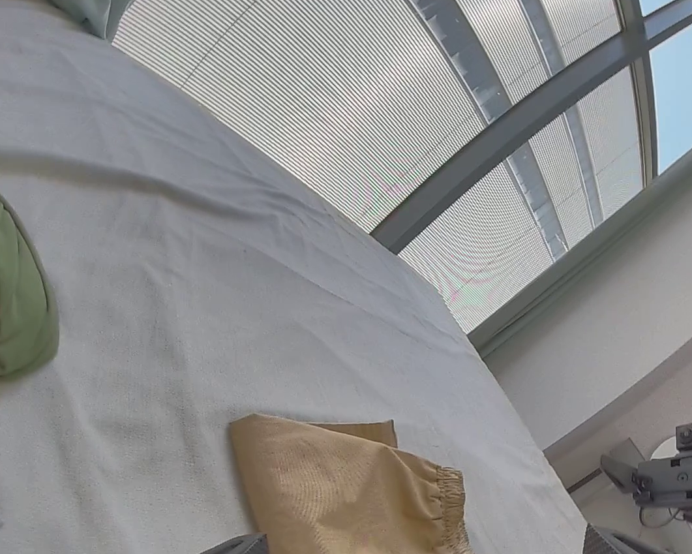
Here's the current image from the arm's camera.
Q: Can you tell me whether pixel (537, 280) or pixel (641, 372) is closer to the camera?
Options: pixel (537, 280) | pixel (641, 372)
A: pixel (641, 372)
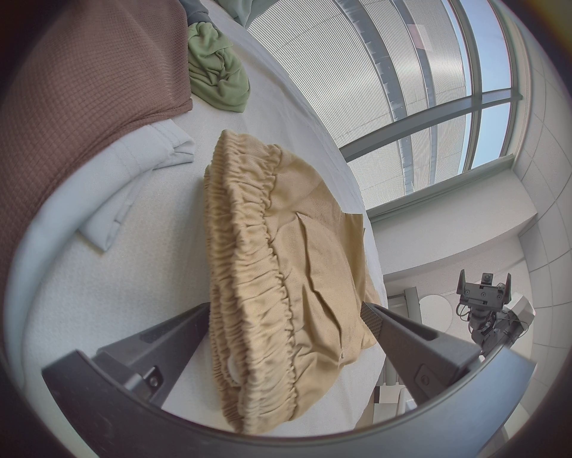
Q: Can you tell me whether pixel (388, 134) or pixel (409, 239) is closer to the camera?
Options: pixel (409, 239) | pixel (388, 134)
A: pixel (388, 134)
